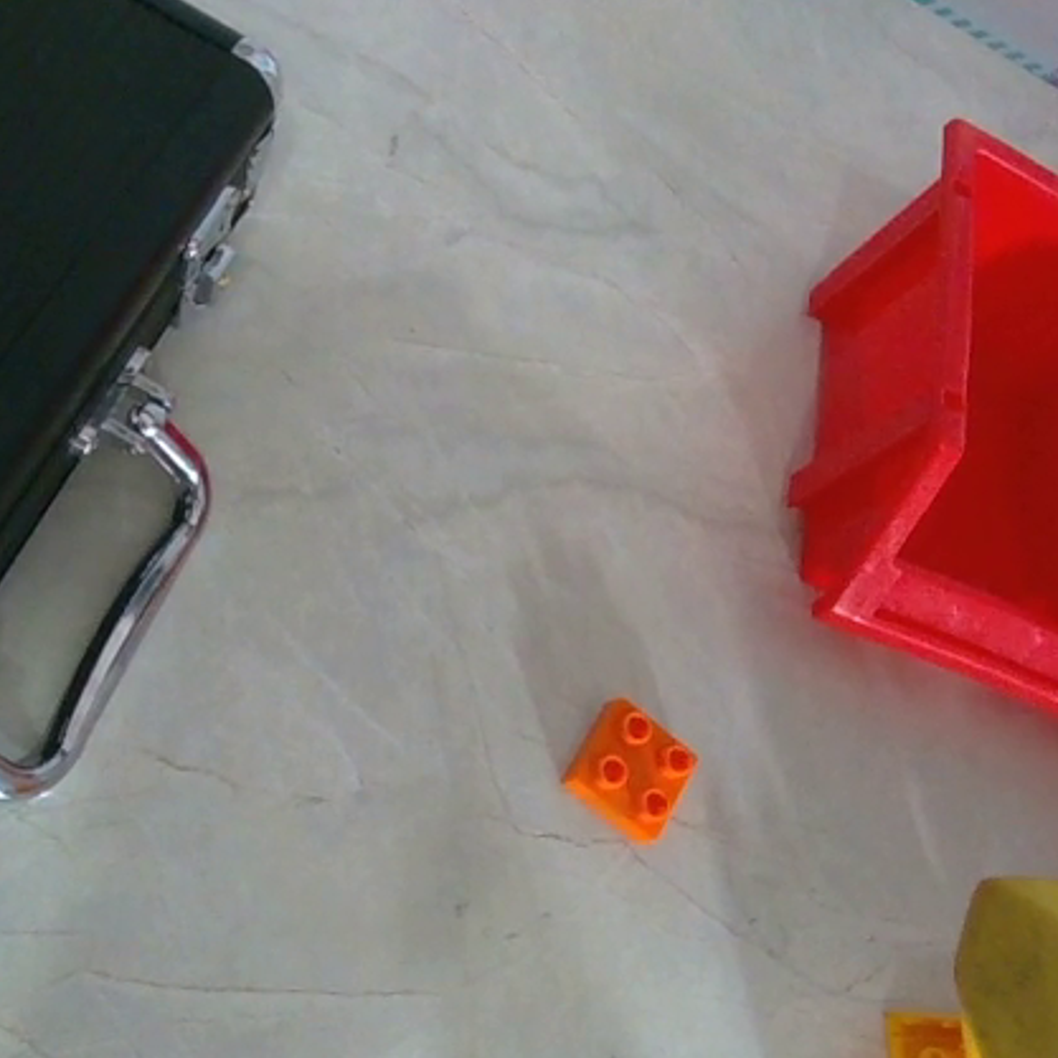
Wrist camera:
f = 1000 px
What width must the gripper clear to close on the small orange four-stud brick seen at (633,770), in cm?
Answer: ~3.4 cm
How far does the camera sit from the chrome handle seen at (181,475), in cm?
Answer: ~27.1 cm
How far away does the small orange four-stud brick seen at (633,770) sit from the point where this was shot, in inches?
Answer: ~11.6 in
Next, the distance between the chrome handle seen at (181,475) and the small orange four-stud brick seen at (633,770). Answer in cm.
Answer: ~15.5 cm
